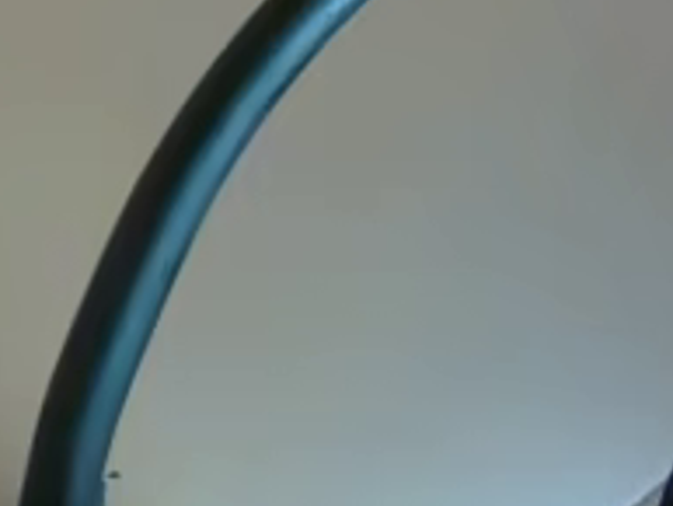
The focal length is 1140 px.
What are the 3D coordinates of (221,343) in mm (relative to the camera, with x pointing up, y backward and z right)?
(-58, -739, -76)

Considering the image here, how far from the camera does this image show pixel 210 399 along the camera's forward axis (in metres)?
0.777

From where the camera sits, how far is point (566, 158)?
24.30 inches

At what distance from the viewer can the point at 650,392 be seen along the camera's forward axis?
724 millimetres

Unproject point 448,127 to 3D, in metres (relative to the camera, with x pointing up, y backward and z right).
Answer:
(0.065, -0.610, 0.053)

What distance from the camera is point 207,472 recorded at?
834 mm

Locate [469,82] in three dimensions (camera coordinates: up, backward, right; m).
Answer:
(0.086, -0.592, 0.062)

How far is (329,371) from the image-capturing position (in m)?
0.744

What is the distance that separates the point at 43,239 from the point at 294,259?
158mm

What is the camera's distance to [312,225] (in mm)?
663

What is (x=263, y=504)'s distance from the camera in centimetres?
84.7

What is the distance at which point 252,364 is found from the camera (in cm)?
75.1

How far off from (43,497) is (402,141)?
535 millimetres

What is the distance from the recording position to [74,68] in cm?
60.8
